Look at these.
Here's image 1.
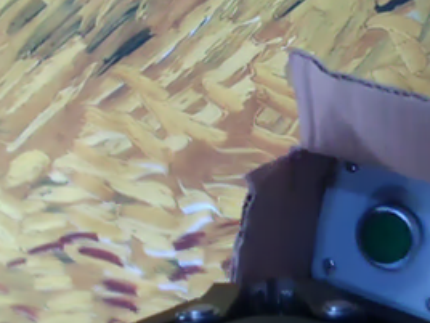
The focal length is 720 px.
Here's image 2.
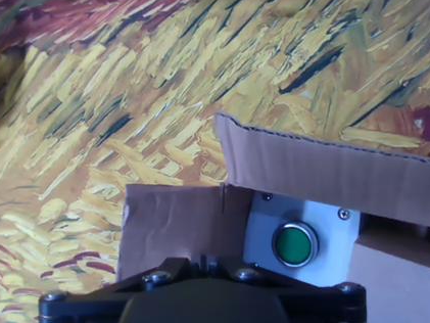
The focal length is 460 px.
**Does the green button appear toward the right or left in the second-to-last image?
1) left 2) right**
2

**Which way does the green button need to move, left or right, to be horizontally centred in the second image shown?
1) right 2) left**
2

